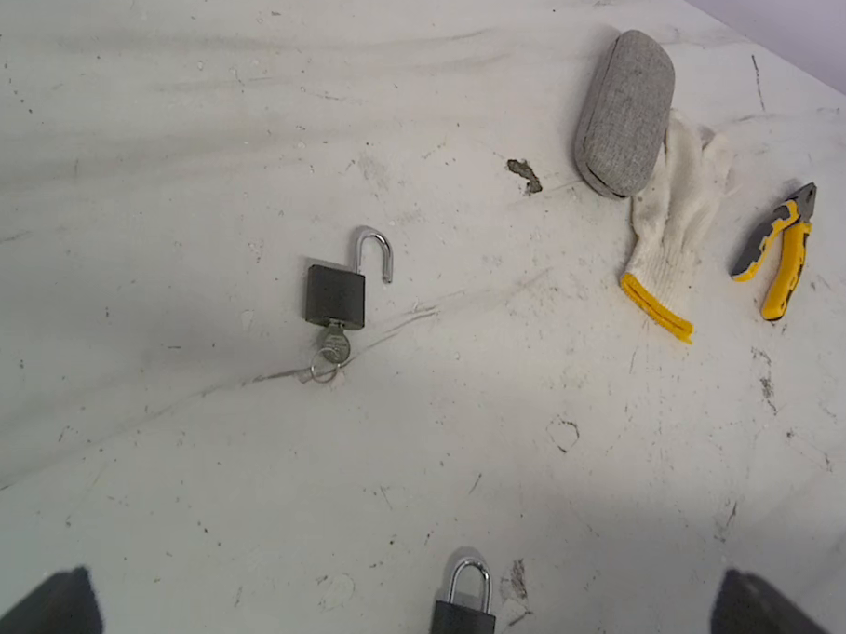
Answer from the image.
With respect to the grey pouch @ (624, 121), the padlock @ (462, 633) is positioned to the left in the frame.
The padlock @ (462, 633), compared to the yellow cuff @ (654, 307), appears on the left side in the image.
Pushing the white glove @ (679, 199) to the padlock @ (462, 633) moves it, in depth from the camera, closer
Compared with the padlock @ (462, 633), the white glove @ (679, 199) sits to the right in the photo.
